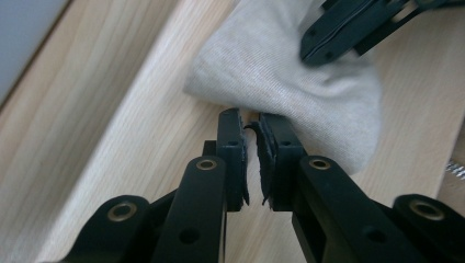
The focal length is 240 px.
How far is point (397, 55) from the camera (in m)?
0.14
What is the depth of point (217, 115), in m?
0.12
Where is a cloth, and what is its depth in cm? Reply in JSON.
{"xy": [285, 70], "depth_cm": 9.6}
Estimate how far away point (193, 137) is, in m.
0.12
